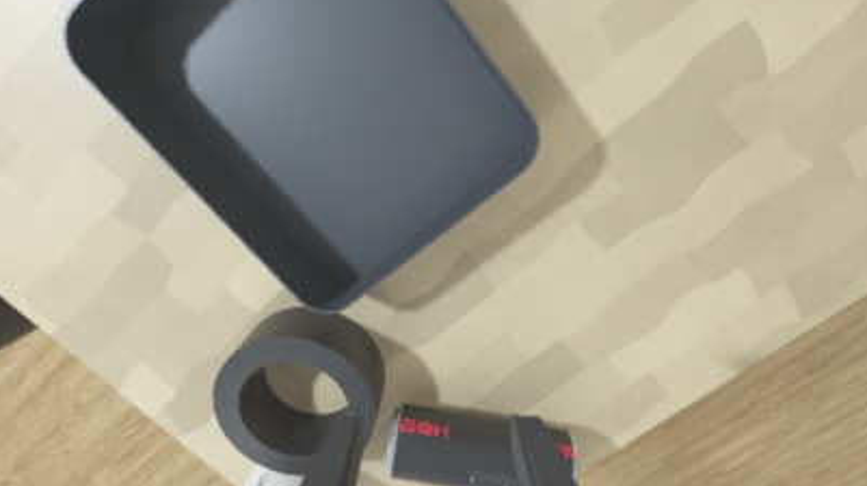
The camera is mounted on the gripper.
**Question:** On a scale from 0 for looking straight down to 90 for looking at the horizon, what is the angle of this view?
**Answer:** 17 degrees.

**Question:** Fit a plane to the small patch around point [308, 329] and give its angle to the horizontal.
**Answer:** 89 degrees.

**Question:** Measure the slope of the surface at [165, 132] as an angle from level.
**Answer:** 90 degrees.

